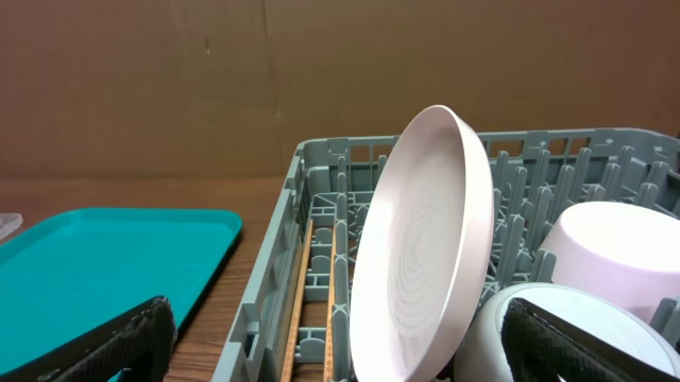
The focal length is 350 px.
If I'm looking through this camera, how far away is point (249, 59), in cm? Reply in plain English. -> Point (249, 59) is at a depth of 56 centimeters.
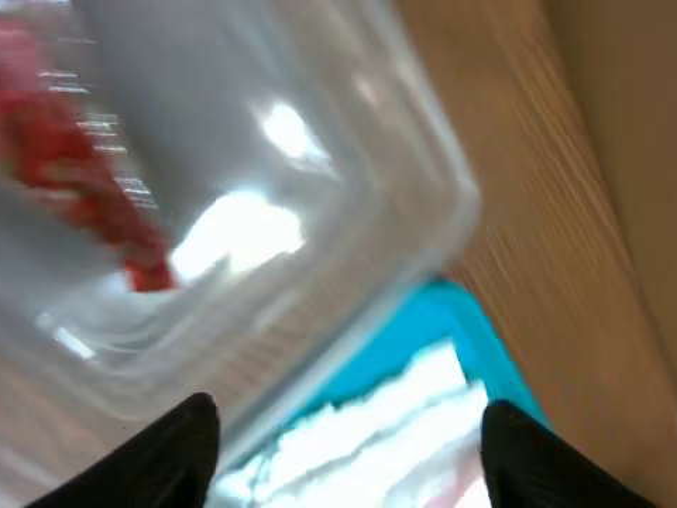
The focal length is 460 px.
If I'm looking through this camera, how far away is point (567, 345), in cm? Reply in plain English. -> Point (567, 345) is at a depth of 40 centimeters.
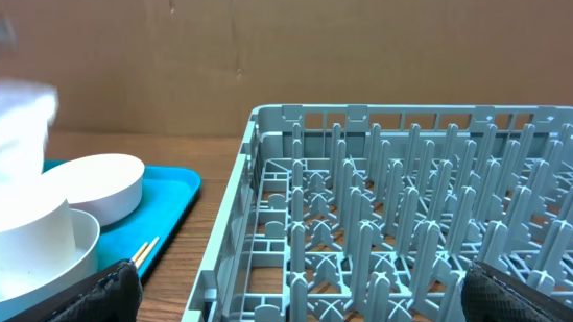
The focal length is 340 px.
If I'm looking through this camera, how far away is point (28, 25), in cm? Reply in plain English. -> Point (28, 25) is at a depth of 59 centimeters.
